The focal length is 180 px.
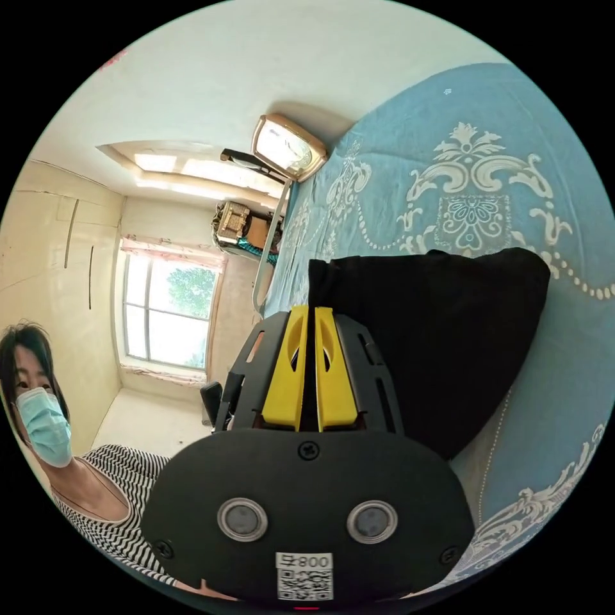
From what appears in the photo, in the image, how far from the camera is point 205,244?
99.15 inches

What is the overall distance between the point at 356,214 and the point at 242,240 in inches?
83.48

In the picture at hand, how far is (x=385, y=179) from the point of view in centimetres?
32.8

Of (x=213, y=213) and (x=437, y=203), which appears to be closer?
(x=437, y=203)

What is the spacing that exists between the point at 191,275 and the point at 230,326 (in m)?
1.16

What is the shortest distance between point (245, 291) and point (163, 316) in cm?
181.6

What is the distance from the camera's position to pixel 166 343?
2996mm

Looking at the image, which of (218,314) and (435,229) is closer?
(435,229)

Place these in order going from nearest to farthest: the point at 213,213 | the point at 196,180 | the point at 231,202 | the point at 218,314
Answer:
1. the point at 196,180
2. the point at 231,202
3. the point at 213,213
4. the point at 218,314

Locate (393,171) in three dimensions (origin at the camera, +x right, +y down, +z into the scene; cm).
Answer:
(18.7, -31.7, 30.5)

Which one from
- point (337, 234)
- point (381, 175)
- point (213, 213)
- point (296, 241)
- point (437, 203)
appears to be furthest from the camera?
point (213, 213)

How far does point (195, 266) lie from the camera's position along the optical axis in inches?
105.02

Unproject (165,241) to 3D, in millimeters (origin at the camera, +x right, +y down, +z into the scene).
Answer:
(-2377, -1165, 2248)

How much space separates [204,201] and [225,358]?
2.80 meters

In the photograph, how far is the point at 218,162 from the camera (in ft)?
3.47

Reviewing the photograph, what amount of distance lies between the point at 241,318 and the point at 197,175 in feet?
7.77

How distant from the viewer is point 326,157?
0.63m

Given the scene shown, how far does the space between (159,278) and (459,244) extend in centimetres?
387.2

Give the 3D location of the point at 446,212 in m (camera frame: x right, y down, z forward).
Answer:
(0.210, -0.154, 0.204)

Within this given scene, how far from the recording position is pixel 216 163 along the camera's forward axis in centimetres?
107.3

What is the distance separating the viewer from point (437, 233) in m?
0.22

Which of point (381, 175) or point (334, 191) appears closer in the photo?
point (381, 175)

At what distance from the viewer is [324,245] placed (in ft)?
1.83
